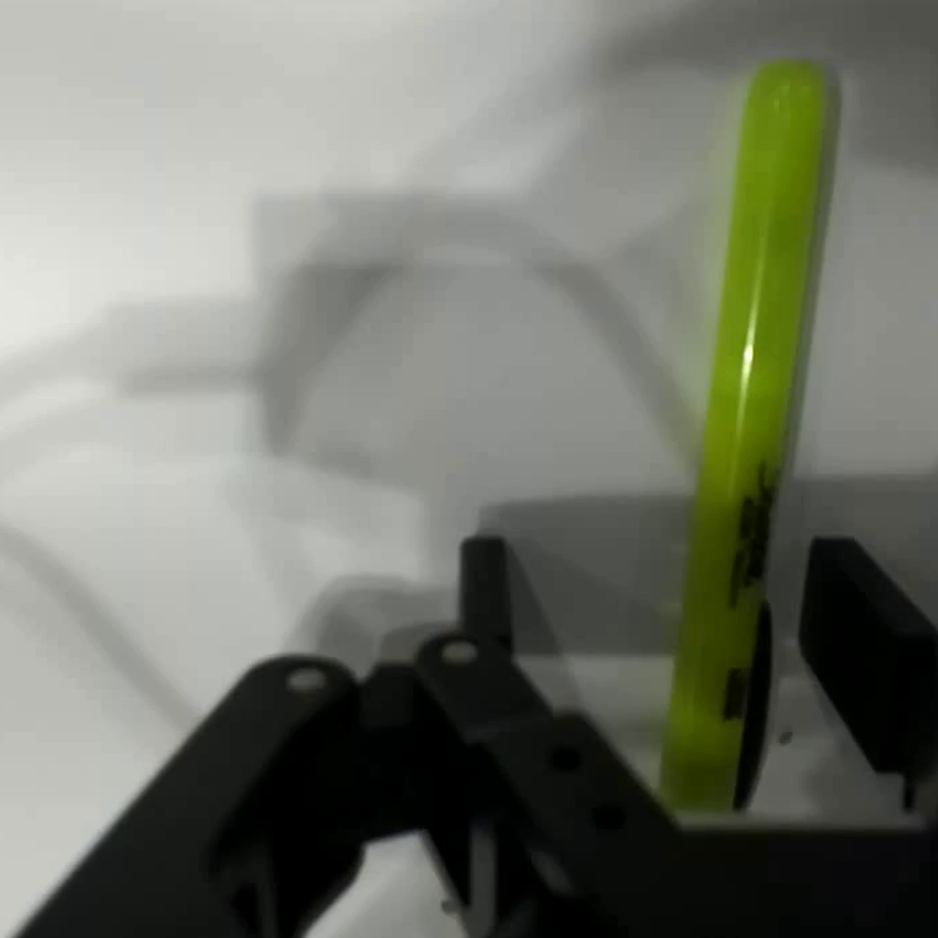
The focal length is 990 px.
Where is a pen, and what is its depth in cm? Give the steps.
Pixel: (758, 365)
Opposite edges: (702, 433), (793, 444)
Span in pixels = sqrt((793 - 702)^2 + (444 - 433)^2) = 92 px
Actual span: about 1.4 cm
Distance = focal length * actual span / span in pixels = 990 * 1.4 / 92 = 15.1 cm
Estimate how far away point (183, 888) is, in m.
0.085
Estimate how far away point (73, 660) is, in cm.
16.9
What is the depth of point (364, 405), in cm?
15.7
